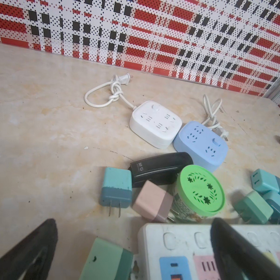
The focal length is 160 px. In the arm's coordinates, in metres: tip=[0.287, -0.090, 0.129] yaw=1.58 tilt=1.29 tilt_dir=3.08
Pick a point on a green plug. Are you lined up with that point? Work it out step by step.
Green plug: pixel (104, 262)
Going straight down, the gripper lands at: (108, 264)
Gap right in the image: about -0.004 m
Gap up in the image: about 0.002 m
Image right, in the arm's axes = (cos(yaw), sin(yaw)) = (cos(1.58), sin(1.58)) = (-0.009, 1.000)
Image up, in the arm's axes = (-sin(yaw), cos(yaw)) = (-1.000, -0.009)
Move = gap right * image right + gap up * image up = -0.004 * (-0.009, 1.000) + 0.002 * (-1.000, -0.009) = (-0.002, -0.004) m
Goal = tip + move = (0.287, -0.090) + (-0.002, -0.004) = (0.285, -0.094) m
Length of the move = sqrt((-0.002)^2 + (-0.004)^2) = 0.004 m
Lined up (within 0.02 m)? 0.004 < 0.02, so yes
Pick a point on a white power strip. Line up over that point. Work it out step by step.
White power strip: pixel (179, 239)
Going straight down, the gripper lands at: (108, 264)
Gap right in the image: about 0.081 m
Gap up in the image: about 0.024 m
Image right, in the arm's axes = (cos(yaw), sin(yaw)) = (cos(1.58), sin(1.58)) = (-0.009, 1.000)
Image up, in the arm's axes = (-sin(yaw), cos(yaw)) = (-1.000, -0.009)
Move = gap right * image right + gap up * image up = 0.081 * (-0.009, 1.000) + 0.024 * (-1.000, -0.009) = (-0.025, 0.081) m
Goal = tip + move = (0.287, -0.090) + (-0.025, 0.081) = (0.262, -0.009) m
Length of the move = sqrt((-0.025)^2 + 0.081^2) = 0.085 m
Lined up before the move (within 0.02 m)? 0.085 >= 0.02, so no
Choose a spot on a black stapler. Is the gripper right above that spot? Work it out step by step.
Black stapler: pixel (158, 167)
Going straight down, the gripper lands at: (108, 264)
Gap right in the image: about 0.060 m
Gap up in the image: about 0.110 m
Image right, in the arm's axes = (cos(yaw), sin(yaw)) = (cos(1.58), sin(1.58)) = (-0.009, 1.000)
Image up, in the arm's axes = (-sin(yaw), cos(yaw)) = (-1.000, -0.009)
Move = gap right * image right + gap up * image up = 0.060 * (-0.009, 1.000) + 0.110 * (-1.000, -0.009) = (-0.111, 0.059) m
Goal = tip + move = (0.287, -0.090) + (-0.111, 0.059) = (0.176, -0.031) m
Length of the move = sqrt((-0.111)^2 + 0.059^2) = 0.126 m
Lined up (within 0.02 m)? 0.126 >= 0.02, so no
